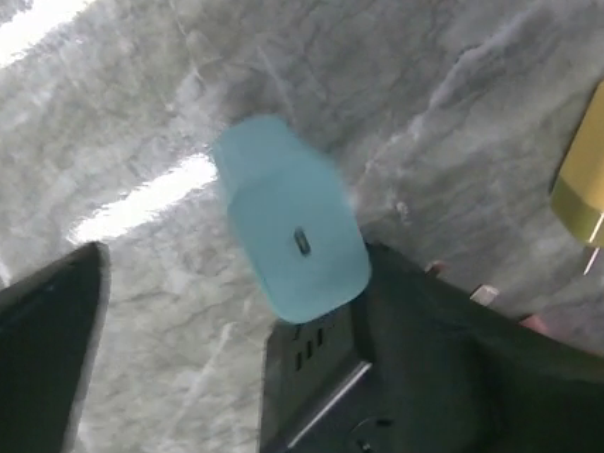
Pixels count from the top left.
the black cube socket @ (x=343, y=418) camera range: 16.3 cm
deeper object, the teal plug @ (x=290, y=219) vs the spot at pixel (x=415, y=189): the spot at pixel (x=415, y=189)
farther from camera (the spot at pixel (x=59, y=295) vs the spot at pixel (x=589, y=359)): the spot at pixel (x=59, y=295)
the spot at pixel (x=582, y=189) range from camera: 16.7 cm
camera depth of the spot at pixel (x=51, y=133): 17.7 cm
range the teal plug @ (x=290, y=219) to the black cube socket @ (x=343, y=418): 7.1 cm
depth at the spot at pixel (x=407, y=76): 16.8 cm
